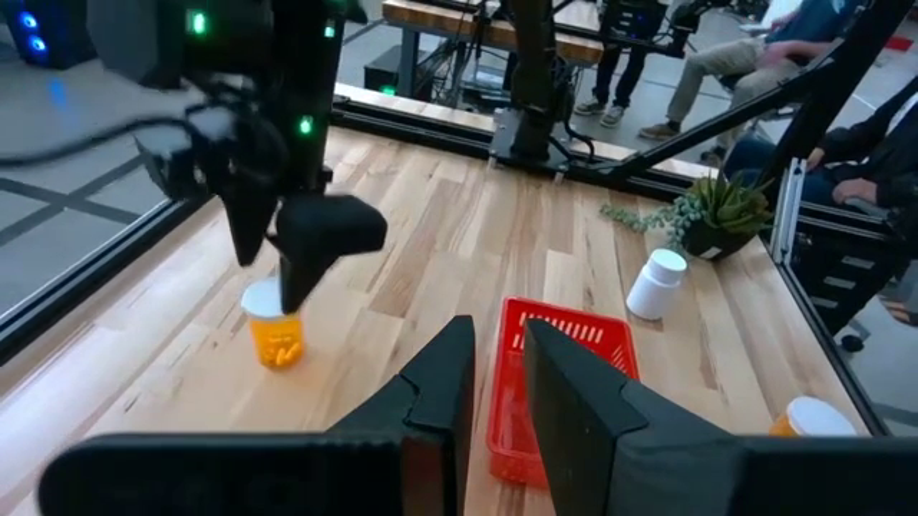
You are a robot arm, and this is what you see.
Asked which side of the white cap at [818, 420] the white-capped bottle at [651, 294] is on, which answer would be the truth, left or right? left
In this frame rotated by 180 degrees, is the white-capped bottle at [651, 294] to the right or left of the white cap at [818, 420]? right
